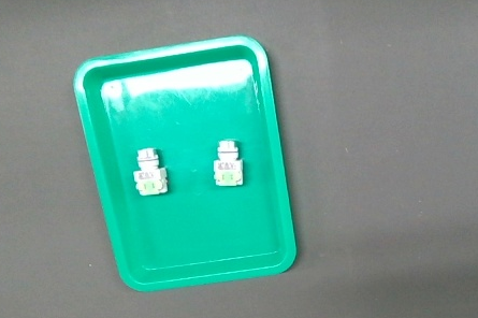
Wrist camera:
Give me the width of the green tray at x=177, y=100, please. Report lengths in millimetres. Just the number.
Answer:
263
